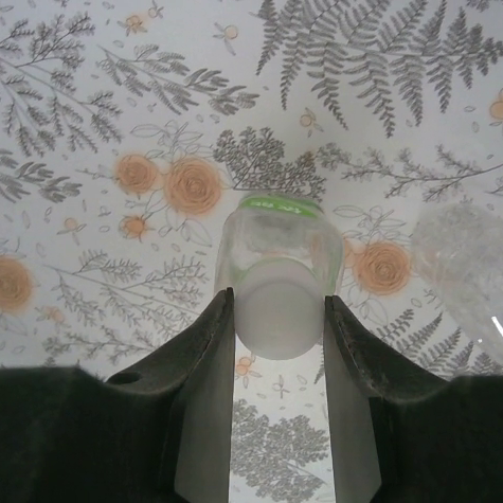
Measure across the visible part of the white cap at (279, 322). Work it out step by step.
Actual span ≈ 3.5 cm
Endpoints: (278, 258), (280, 359)
Span in the image = √((280 - 278)² + (359 - 258)²) = 101 px
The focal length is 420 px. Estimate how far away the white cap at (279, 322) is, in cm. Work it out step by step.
Depth = focal length · actual span / span in the image = 420 · 3.5 / 101 = 14.6 cm
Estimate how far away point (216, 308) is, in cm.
12.3
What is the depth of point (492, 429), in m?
0.037
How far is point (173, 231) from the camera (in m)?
0.304
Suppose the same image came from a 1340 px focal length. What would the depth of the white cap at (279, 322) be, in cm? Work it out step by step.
Depth = focal length · actual span / span in the image = 1340 · 3.5 / 101 = 46.4 cm
